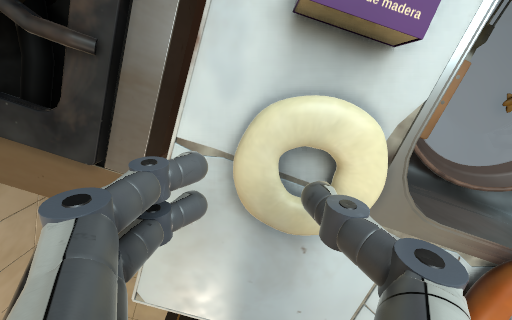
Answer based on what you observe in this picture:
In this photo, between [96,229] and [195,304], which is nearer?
[96,229]

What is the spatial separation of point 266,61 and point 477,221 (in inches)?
9.89

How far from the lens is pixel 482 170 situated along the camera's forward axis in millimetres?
310

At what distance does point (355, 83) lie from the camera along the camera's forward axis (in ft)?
0.50

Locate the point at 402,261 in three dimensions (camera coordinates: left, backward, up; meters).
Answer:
(-0.045, -0.073, -0.031)

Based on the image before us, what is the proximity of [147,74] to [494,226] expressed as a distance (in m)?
0.34

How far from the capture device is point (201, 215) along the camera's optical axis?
0.12 meters

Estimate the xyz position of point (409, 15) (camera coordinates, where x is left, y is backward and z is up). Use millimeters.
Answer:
(-77, -118, 72)

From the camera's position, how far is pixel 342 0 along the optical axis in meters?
0.12

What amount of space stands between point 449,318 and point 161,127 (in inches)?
7.73

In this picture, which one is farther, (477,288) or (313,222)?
(477,288)

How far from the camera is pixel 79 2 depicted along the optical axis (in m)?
0.14

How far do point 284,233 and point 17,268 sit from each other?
1273 mm

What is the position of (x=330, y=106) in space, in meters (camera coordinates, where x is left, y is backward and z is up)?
(-0.045, -0.143, 0.032)

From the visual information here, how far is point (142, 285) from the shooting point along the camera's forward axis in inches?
8.13

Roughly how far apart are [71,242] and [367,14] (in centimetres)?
14.8

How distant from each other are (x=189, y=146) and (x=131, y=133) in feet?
0.15

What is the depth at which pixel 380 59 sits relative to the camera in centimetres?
14.9

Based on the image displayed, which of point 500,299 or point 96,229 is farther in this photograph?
point 500,299

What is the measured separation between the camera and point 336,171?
0.16 meters

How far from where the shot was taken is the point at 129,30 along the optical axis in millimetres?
154

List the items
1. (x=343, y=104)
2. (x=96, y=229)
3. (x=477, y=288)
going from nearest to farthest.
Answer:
(x=96, y=229), (x=343, y=104), (x=477, y=288)

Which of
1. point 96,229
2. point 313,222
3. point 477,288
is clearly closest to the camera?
point 96,229
